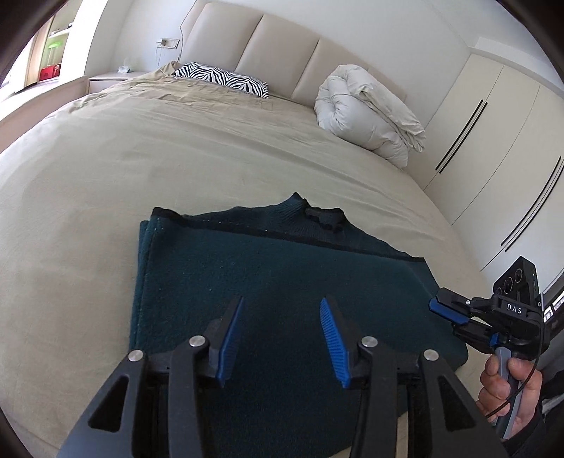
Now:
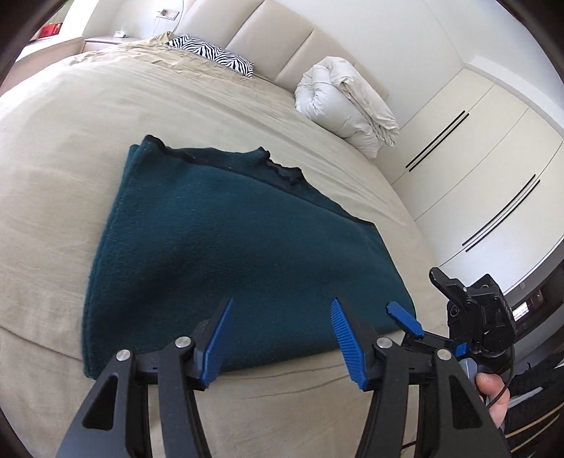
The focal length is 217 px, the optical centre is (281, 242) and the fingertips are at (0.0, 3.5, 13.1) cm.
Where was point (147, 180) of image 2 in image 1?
[166, 270]
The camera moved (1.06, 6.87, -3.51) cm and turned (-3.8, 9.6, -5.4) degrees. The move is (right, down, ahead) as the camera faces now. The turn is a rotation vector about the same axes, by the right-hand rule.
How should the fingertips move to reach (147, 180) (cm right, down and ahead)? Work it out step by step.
Same point in image 1: (166, 270)
Lens distortion: too large to triangulate
Estimated depth ≈ 18.7 cm
Right of the camera ≈ -13.9 cm
Down from the camera ≈ -6.4 cm
From the fingertips = (right, down, depth) − fingertips = (-13.9, -6.4, 18.7) − (0.0, 3.5, 13.1) = (-13.9, -9.9, 5.6) cm
Between the fingers? no
